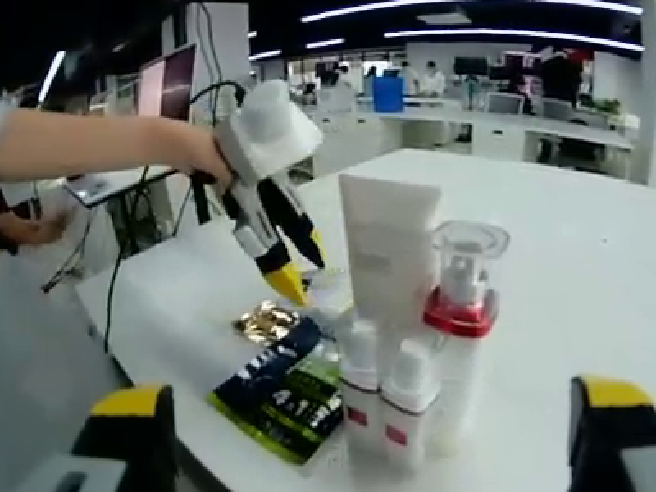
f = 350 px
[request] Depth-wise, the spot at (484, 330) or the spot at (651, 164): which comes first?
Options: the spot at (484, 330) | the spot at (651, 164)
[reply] the spot at (484, 330)
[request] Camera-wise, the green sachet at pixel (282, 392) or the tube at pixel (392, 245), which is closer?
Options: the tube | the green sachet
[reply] the tube
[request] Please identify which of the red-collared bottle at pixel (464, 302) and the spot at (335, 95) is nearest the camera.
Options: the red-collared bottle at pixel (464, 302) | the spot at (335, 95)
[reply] the red-collared bottle at pixel (464, 302)
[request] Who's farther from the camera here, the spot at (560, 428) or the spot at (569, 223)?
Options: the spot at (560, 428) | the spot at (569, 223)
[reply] the spot at (569, 223)
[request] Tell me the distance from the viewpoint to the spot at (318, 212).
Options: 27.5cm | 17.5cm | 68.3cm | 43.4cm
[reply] 68.3cm
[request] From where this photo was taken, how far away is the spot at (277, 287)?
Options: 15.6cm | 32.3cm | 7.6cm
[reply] 32.3cm
